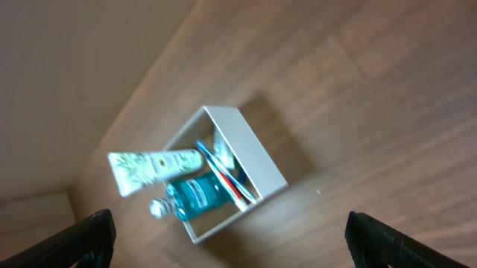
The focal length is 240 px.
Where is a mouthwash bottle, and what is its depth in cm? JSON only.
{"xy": [197, 194], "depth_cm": 45.3}
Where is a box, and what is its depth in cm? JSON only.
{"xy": [224, 118], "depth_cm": 43.6}
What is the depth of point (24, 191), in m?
0.831
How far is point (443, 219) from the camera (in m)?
0.325
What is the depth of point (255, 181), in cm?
37.8
